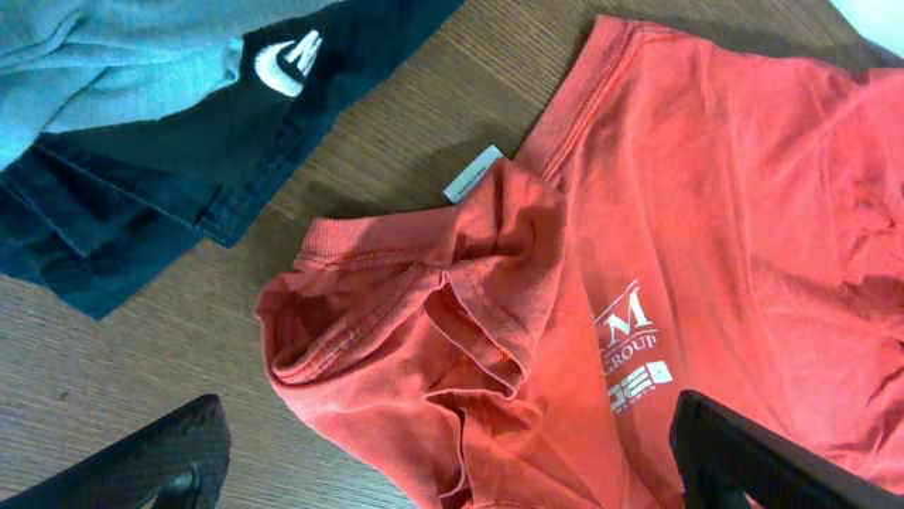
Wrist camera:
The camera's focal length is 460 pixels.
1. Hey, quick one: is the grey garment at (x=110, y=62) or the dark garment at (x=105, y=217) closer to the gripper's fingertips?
the grey garment
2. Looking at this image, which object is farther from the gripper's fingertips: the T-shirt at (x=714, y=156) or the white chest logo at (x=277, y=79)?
the T-shirt
